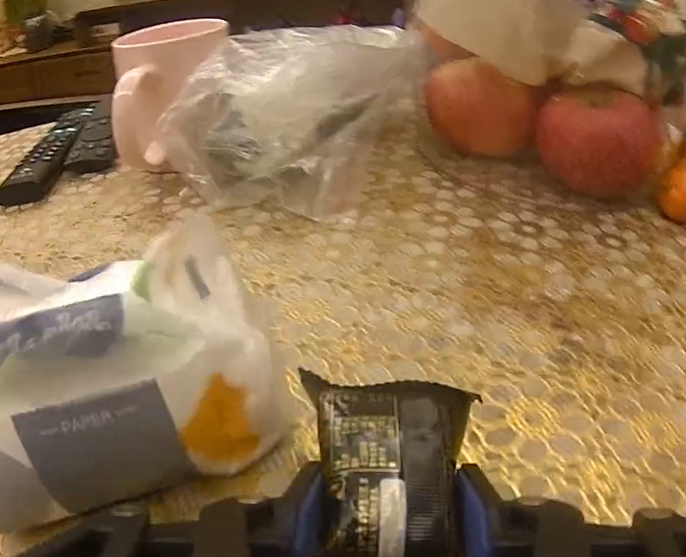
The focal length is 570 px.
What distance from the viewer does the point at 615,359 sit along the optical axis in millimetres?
217

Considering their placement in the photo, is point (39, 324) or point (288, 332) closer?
point (39, 324)

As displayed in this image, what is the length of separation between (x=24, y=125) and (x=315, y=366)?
7.493 ft

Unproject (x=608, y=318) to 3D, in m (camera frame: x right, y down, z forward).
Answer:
(0.120, 0.016, 0.239)

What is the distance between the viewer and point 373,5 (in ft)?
4.976

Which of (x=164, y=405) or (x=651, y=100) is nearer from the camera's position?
(x=164, y=405)

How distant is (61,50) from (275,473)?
2.015 m

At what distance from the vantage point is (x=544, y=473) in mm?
174

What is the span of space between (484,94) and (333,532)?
301 millimetres

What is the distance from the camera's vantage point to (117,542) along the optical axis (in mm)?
74

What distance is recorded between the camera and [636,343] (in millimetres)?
224

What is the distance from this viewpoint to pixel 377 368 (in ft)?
0.718

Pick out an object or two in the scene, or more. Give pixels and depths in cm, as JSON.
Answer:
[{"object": "small snack packet", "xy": [389, 470], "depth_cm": 12.4}]

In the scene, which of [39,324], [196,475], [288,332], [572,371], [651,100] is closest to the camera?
[39,324]

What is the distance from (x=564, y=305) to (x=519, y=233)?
6.4 cm

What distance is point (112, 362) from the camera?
5.46 inches

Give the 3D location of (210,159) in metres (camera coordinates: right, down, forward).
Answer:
(-0.078, -0.070, 0.324)

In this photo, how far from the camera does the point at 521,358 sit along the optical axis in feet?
0.722
